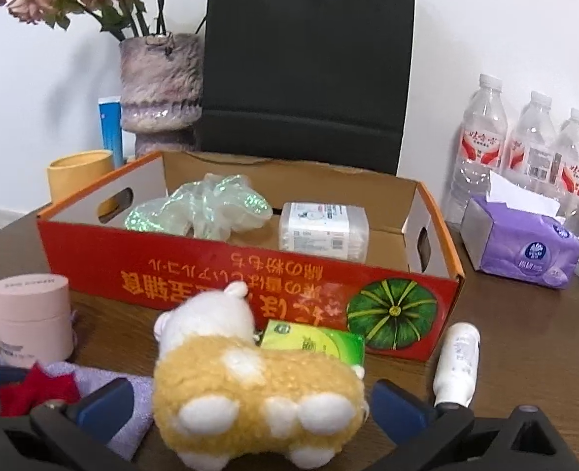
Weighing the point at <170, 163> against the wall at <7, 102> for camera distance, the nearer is the point at <170, 163>.
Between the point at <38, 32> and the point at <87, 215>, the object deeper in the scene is the point at <38, 32>.
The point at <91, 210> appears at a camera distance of 13.1 in.
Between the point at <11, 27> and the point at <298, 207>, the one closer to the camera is the point at <298, 207>.
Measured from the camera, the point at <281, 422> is 5.7 in away.
